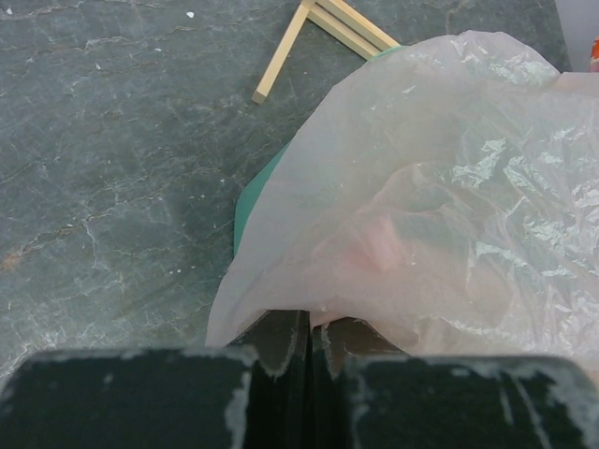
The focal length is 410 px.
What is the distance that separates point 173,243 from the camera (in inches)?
15.60

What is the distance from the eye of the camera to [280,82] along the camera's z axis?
1.506 feet

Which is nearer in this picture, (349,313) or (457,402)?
(457,402)

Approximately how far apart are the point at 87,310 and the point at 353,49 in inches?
16.10

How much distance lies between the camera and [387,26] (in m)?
0.529

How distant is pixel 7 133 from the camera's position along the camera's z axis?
35.5cm

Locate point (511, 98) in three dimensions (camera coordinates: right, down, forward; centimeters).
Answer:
(8.1, -4.8, 14.9)

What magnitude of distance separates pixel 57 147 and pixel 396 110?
335 millimetres

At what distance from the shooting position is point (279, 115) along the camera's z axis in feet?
1.489

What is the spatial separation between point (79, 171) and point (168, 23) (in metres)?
0.176

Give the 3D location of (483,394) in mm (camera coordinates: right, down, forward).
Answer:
(14, 13, 30)

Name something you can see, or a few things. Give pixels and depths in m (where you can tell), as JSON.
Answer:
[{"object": "wooden frame leg", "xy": [284, 51], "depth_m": 0.440}, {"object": "pale pink translucent trash bag", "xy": [494, 206]}]

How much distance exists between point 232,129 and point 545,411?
1.403ft

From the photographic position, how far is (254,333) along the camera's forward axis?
0.088 meters

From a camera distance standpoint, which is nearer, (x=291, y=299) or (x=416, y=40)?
(x=291, y=299)

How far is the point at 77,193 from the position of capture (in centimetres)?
37.0

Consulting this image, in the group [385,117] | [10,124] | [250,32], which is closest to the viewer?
[385,117]

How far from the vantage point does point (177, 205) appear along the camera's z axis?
1.319ft
